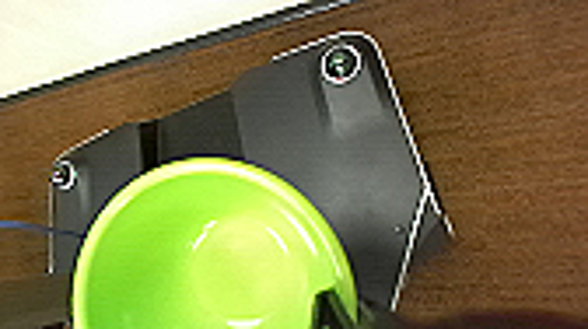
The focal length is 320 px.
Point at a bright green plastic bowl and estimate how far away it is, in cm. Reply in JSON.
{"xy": [211, 253], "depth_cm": 18.8}
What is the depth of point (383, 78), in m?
0.41
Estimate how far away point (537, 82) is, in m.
0.57
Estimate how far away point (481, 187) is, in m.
0.60
